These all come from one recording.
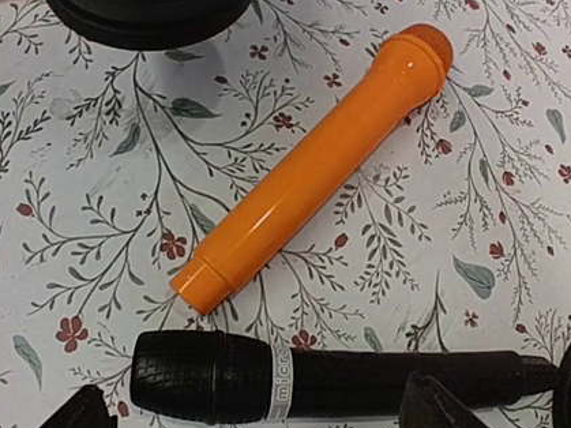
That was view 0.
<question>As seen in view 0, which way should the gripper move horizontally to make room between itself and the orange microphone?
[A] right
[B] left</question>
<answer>B</answer>
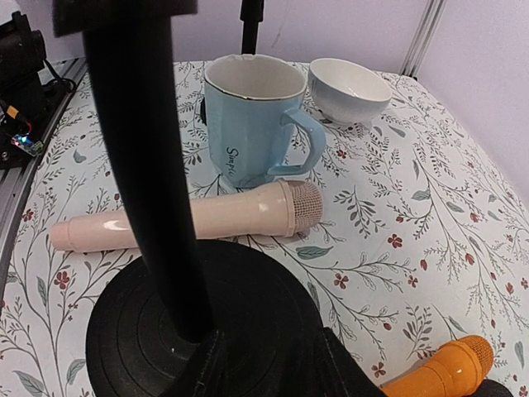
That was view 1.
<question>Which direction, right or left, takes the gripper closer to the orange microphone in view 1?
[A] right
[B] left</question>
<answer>A</answer>
